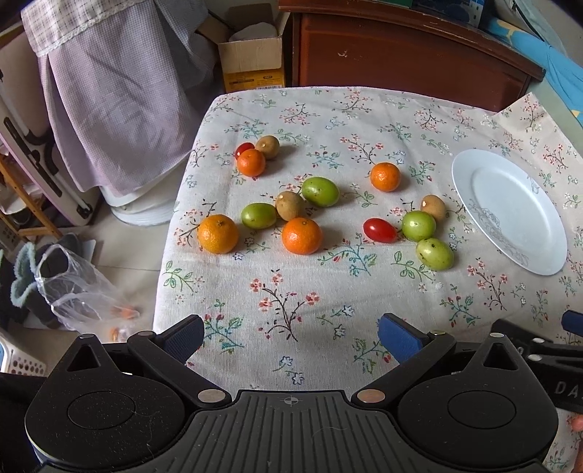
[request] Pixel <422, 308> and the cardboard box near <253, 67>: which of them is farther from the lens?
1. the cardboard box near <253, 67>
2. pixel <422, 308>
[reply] 1
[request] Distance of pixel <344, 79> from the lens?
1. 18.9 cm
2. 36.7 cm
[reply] 2
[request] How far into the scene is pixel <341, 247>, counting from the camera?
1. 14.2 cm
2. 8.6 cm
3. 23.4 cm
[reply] 3
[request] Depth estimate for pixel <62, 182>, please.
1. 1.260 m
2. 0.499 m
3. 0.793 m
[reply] 2
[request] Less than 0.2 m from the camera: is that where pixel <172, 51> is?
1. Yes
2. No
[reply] 2
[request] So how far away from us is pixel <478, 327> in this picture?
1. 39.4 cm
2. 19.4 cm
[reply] 2
